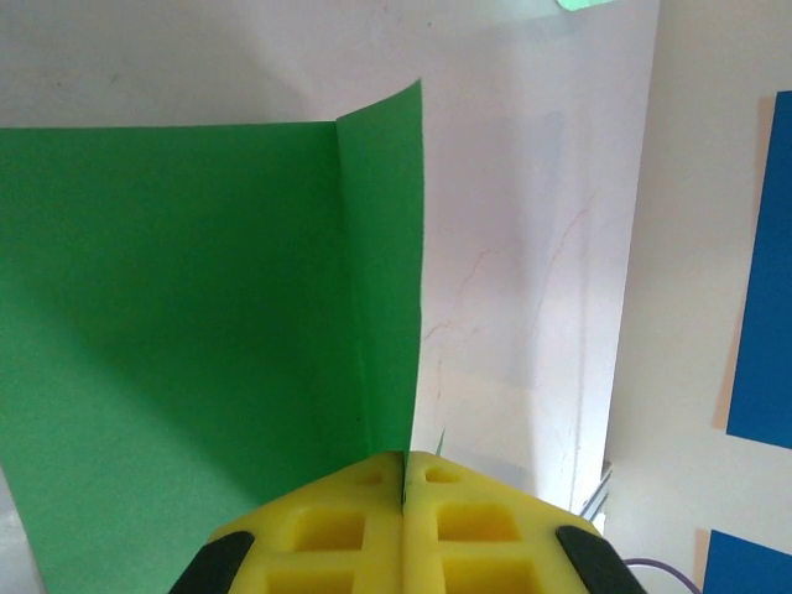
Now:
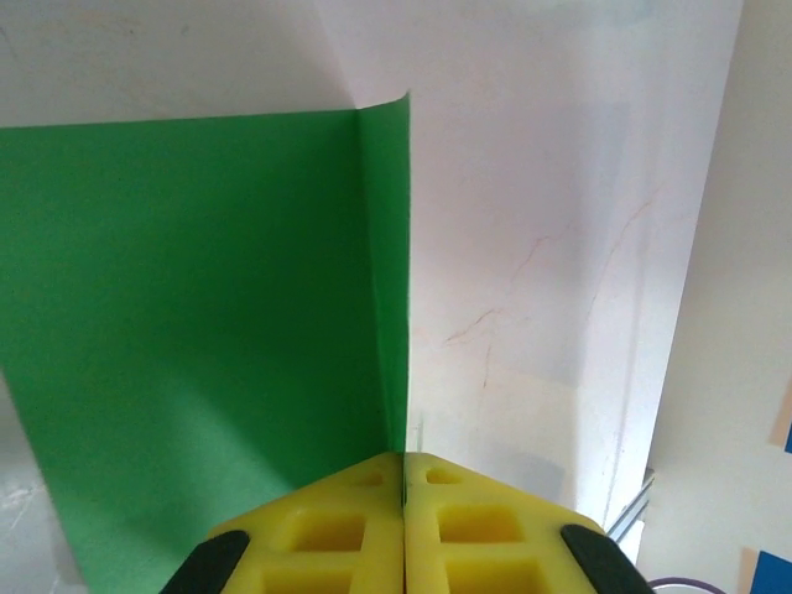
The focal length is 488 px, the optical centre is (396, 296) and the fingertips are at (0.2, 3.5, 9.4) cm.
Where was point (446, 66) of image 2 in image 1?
[388, 84]
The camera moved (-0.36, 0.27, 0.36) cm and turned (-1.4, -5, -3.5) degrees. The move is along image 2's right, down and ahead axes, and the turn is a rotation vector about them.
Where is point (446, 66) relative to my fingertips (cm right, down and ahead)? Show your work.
Same point in image 1: (388, 84)
Lens distortion: small
Without the rotation = (388, 84) rotated by (1.4, 5, 3.5) degrees = (444, 70)
Shift in y = 70 - 66 = 4 px, too small to triangulate
Depth by eye ≈ 16.6 cm
Right of the camera = (x - centre x) · depth / focal length = (446 - 396) · 16.6 / 488 = 1.7 cm
Down from the camera = (y - centre y) · depth / focal length = (66 - 296) · 16.6 / 488 = -7.8 cm
From the fingertips = (right, down, depth) - fingertips = (1.7, -7.8, 16.6) - (0.2, 3.5, 9.4) = (1.5, -11.3, 7.2) cm
Would the fingertips close on that exact spot? no
